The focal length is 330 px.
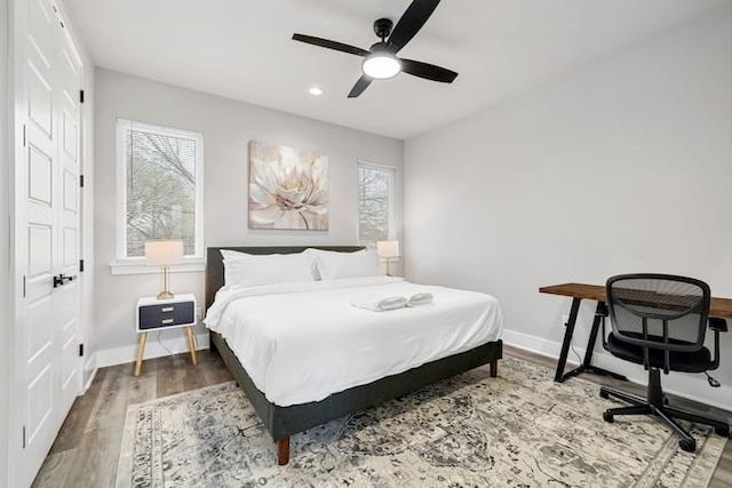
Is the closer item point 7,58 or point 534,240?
point 7,58

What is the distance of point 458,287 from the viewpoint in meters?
4.37

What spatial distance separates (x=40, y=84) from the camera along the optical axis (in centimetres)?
166

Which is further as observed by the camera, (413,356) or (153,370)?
(153,370)

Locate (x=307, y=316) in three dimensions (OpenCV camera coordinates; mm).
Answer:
(-370, 453, 2055)

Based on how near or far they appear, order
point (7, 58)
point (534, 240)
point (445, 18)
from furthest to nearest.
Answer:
point (534, 240) > point (445, 18) > point (7, 58)

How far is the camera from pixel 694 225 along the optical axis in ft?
8.17

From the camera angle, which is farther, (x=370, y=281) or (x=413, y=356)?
(x=370, y=281)

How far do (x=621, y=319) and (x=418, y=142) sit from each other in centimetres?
360

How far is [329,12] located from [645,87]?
2.65 m

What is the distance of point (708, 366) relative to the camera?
6.31 feet

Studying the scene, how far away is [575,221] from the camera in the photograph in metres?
3.20

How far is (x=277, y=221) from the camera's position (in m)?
4.02

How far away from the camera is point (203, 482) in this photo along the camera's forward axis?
162 centimetres

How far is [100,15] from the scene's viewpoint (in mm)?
2359

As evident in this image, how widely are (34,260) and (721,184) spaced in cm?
431

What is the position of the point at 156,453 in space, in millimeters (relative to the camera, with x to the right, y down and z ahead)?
(-1185, 1181, 1846)

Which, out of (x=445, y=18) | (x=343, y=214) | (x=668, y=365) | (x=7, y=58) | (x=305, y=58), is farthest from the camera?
(x=343, y=214)

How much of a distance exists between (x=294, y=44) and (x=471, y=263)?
3111mm

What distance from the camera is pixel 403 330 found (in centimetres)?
219

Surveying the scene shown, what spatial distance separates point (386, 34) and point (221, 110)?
2.14m

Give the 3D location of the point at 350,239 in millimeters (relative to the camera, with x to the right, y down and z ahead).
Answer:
(-220, -65, 4664)

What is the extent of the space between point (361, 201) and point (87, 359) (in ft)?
11.4
